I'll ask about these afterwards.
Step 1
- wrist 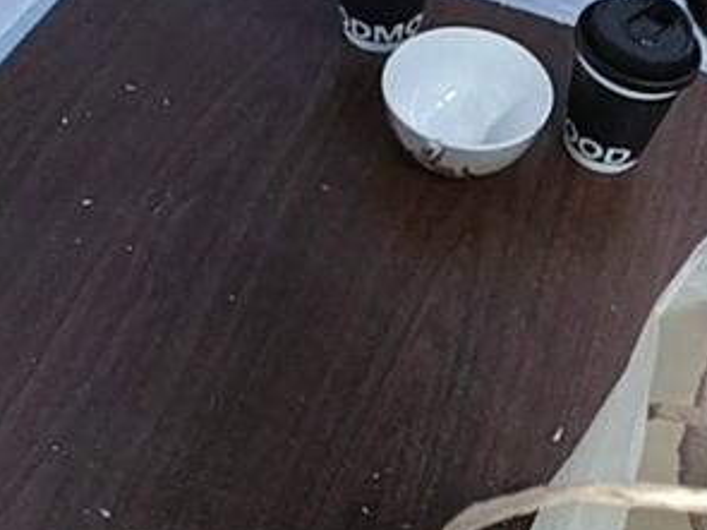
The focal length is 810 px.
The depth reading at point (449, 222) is 0.553 m.
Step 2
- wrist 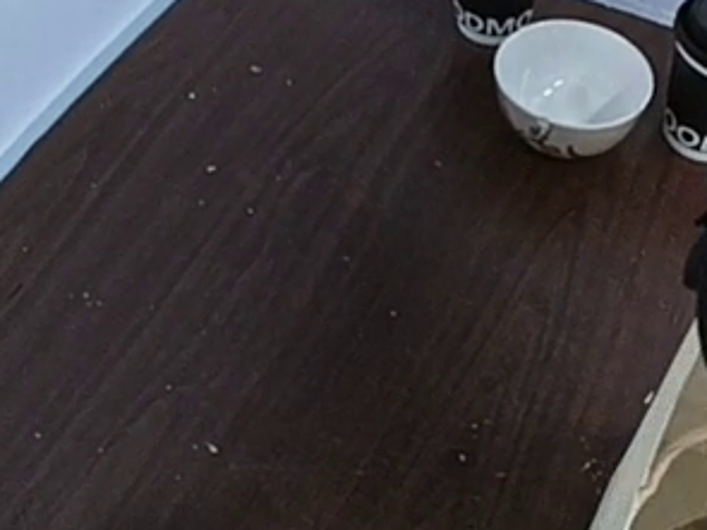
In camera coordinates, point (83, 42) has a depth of 0.695 m.
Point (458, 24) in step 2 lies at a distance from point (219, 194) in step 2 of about 0.259 m.
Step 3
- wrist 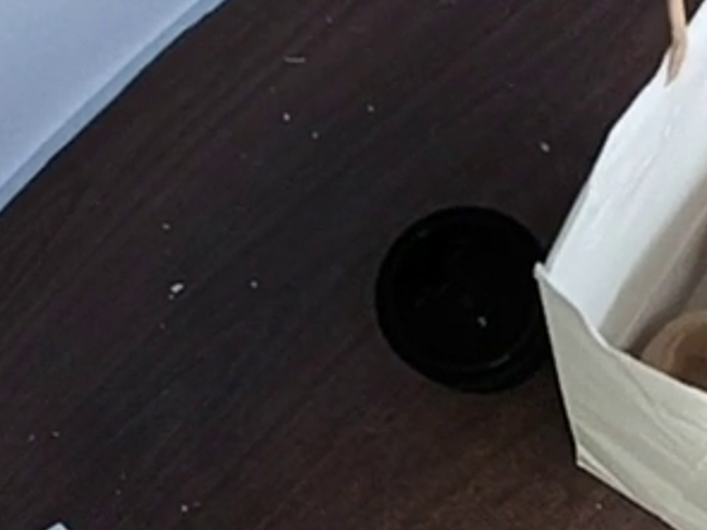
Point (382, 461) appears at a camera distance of 0.438 m.
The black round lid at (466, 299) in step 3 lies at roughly 0.410 m from the camera.
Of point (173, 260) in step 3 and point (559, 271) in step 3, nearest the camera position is point (559, 271) in step 3.
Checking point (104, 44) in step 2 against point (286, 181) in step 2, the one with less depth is point (286, 181) in step 2.
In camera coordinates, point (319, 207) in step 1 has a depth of 0.559 m.
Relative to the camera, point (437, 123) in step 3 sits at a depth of 0.513 m.
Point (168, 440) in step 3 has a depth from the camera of 0.480 m.
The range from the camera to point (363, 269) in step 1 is 0.533 m.
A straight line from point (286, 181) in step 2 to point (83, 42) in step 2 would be 0.262 m long.
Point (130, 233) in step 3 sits 0.548 m from the camera.
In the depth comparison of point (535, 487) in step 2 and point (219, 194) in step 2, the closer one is point (535, 487) in step 2.
